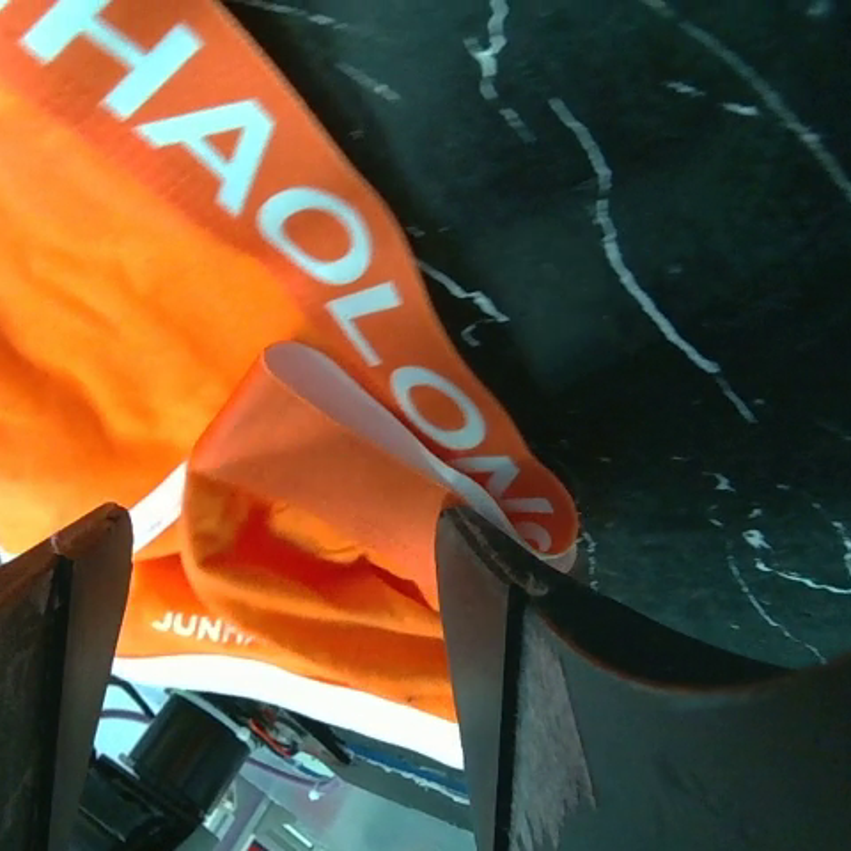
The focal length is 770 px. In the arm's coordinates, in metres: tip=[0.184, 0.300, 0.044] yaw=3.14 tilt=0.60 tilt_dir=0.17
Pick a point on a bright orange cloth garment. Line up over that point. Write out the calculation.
Bright orange cloth garment: pixel (96, 220)
Where the gripper would land: (299, 498)
Error right in the picture ≈ -0.048 m
Error up in the picture ≈ 0.041 m
Picture right, in the arm's axes = (cos(yaw), sin(yaw)) = (cos(3.14), sin(3.14)) = (-1.000, 0.002)
Picture up, in the arm's axes = (-sin(yaw), cos(yaw)) = (-0.002, -1.000)
Move = error right × picture right + error up × picture up = -0.048 × (-1.000, 0.002) + 0.041 × (-0.002, -1.000) = (0.048, -0.041) m
New position = tip + move = (0.184, 0.300) + (0.048, -0.041) = (0.232, 0.259) m
Distance to move = √(0.048² + (-0.041)²) = 0.063 m
Lined up before moving (within 0.02 m)? 0.063 ≥ 0.02, so no
